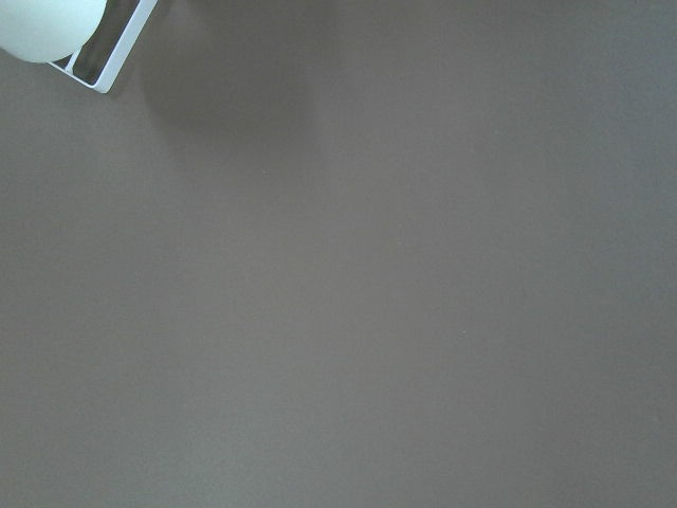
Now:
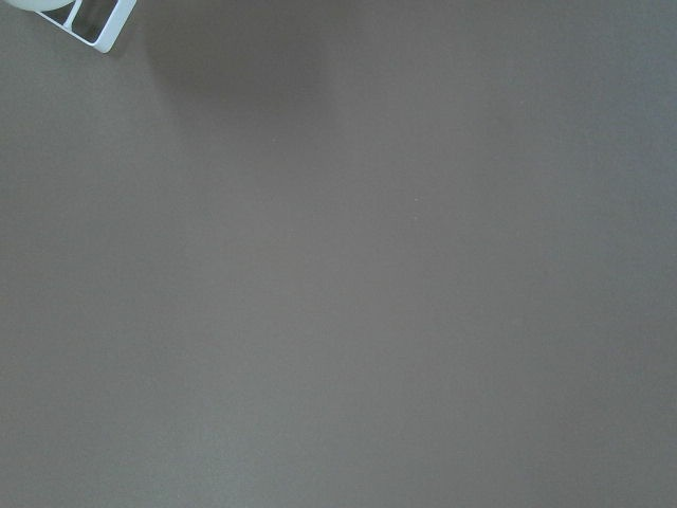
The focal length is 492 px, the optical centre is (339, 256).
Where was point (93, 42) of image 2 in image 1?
[93, 85]
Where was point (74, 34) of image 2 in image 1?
[75, 77]
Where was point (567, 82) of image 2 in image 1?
[541, 111]
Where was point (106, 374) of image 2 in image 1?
[109, 399]
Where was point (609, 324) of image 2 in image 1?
[590, 341]
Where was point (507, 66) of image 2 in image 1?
[483, 97]
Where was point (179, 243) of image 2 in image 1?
[177, 272]
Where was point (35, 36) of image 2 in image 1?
[38, 79]
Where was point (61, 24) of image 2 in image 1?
[63, 68]
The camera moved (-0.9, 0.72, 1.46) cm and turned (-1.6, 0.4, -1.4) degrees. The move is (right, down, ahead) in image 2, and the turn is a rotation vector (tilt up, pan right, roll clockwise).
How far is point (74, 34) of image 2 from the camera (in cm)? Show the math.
Same point in image 1: (75, 77)
Lens distortion: small
Corrected for the turn = (75, 77) rotated by (1.6, -0.4, 1.4) degrees = (72, 54)
Parallax in y = 54 − 34 = 20 px
Pixels from centre = 54 − 256 = -202 px
Depth = (focal length × move down − pixels from centre × move ahead) / parallax = (492 × 0.72 − (-202) × 1.46) / 20 = (354.24 − (-294.92)) / 20 = 649.16 / 20 = 32.5 cm
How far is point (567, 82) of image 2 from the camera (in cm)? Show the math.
Same point in image 1: (541, 111)
Lens distortion: small
Corrected for the turn = (541, 111) rotated by (1.6, -0.4, 1.4) degrees = (542, 101)
Parallax in x = 542 − 567 = -25 px
Pixels from centre = 542 − 339 = 203 px
Depth = (focal length × move right − pixels from centre × move ahead) / parallax = (492 × (-0.9) − 203 × 1.46) / (-25) = (-442.8 − 296.38) / (-25) = -739.18 / (-25) = 29.6 cm
